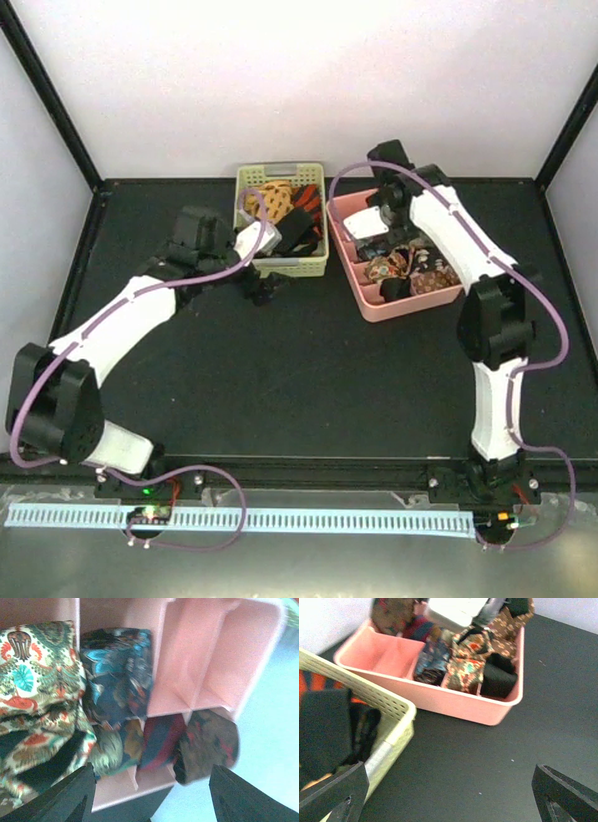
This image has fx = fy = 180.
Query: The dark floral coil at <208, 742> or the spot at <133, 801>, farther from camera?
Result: The spot at <133, 801> is the farther one.
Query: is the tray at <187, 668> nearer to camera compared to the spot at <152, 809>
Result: Yes
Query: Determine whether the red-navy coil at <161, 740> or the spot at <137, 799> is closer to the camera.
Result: The red-navy coil at <161, 740> is nearer.
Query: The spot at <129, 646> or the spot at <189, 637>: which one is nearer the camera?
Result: The spot at <129, 646> is in front.
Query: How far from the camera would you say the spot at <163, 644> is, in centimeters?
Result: I'd estimate 22.0 centimetres.
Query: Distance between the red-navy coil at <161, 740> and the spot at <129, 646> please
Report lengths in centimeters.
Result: About 11.8 centimetres, straight-line.
